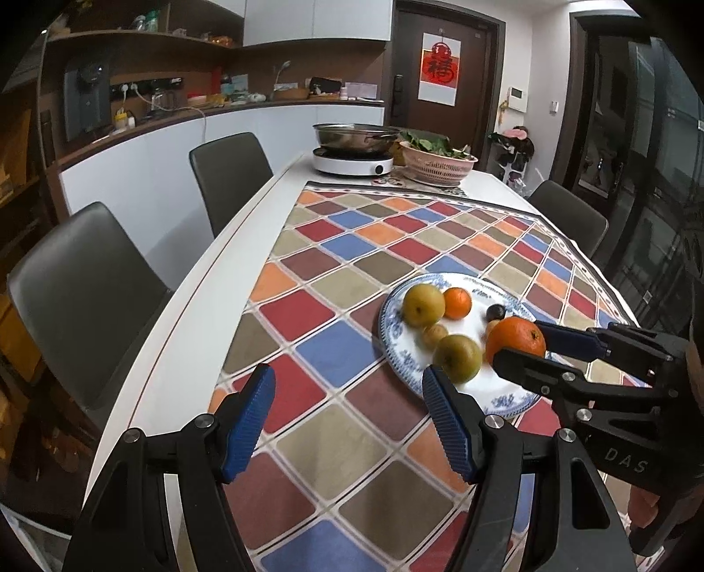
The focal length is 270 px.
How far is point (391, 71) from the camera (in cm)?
157.3
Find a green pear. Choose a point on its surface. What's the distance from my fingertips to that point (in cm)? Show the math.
Where the fingertips would meet: pixel (348, 369), depth ~ 13.1 cm
Green pear: pixel (423, 302), depth ~ 27.8 cm
Forward = object depth - fingertip depth = 27.8 - 13.1 = 14.7 cm
Right of the fingertips ~ 7.9 cm
Down from the fingertips ~ -3.1 cm
Total distance = sqrt(forward**2 + right**2 + down**2) = sqrt(14.7**2 + 7.9**2 + (-3.1)**2) = 17.0 cm
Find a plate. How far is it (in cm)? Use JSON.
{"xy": [497, 396], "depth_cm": 22.7}
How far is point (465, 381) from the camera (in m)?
0.22
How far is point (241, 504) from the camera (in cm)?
15.3
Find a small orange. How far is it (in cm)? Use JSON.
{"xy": [458, 300], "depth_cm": 29.9}
